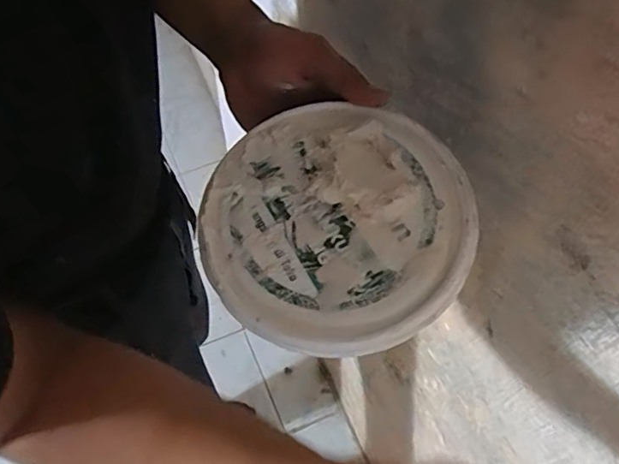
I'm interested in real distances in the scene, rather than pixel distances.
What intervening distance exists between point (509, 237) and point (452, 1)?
0.629 feet

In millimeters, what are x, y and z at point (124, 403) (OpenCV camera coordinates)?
(-119, 110, 349)

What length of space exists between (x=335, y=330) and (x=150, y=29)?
302 mm

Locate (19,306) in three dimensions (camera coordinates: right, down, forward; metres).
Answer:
(-0.197, 0.050, 0.365)

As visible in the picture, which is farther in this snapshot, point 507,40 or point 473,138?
point 473,138

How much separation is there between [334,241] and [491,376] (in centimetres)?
31.7

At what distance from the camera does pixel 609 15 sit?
309 mm

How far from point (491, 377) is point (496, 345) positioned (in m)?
0.049

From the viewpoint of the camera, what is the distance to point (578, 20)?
0.329m

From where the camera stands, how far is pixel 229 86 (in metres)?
0.447

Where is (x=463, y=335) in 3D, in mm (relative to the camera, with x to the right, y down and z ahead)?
(166, 112, 615)

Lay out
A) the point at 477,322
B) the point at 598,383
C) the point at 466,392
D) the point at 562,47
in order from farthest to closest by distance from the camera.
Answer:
the point at 466,392 > the point at 477,322 > the point at 598,383 > the point at 562,47

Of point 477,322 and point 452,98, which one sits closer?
point 452,98

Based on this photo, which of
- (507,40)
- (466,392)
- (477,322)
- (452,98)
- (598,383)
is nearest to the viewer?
(507,40)

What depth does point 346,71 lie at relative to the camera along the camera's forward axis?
1.304 feet

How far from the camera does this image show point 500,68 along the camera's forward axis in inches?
15.93

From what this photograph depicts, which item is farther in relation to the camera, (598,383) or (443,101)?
(443,101)

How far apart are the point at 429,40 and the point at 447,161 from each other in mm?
155

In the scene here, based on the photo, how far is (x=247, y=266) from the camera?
355 millimetres

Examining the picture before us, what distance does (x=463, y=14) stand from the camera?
16.59 inches

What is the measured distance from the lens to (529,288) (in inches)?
18.38

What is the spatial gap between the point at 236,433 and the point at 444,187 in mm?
205

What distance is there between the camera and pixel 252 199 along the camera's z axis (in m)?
0.374
